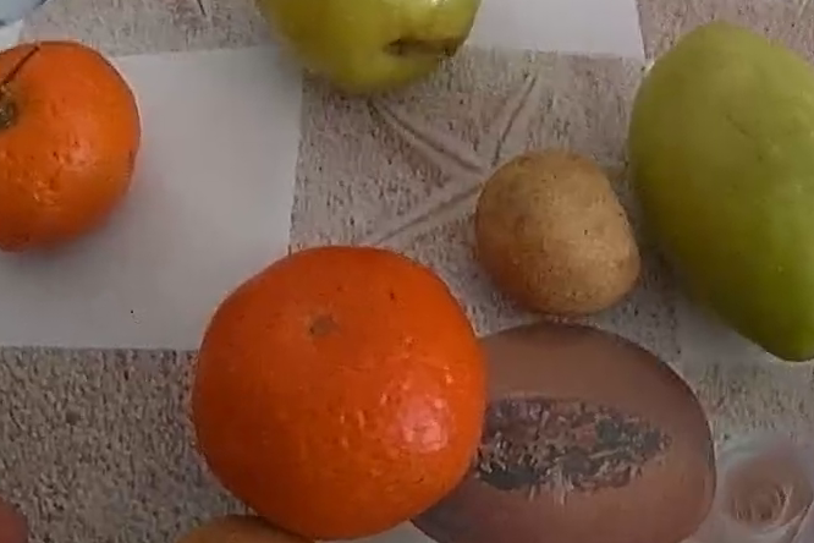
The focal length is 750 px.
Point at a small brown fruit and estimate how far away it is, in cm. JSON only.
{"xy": [554, 235], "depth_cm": 10.3}
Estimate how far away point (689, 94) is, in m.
0.098
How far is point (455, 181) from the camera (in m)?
0.129
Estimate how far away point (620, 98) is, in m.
0.132
